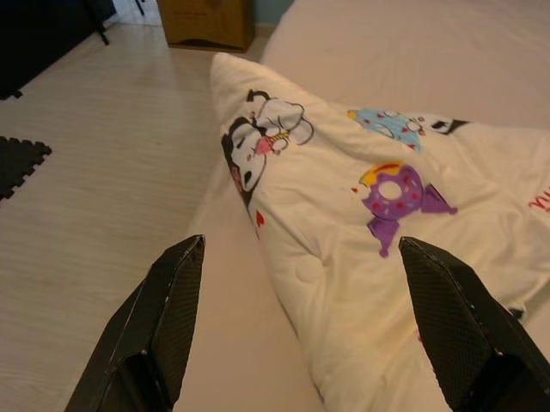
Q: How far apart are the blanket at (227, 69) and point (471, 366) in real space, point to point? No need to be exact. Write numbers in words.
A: Twenty-four inches.
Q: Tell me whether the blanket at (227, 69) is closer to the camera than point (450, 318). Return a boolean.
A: False
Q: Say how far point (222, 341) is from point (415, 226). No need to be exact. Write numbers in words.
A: Eleven inches.
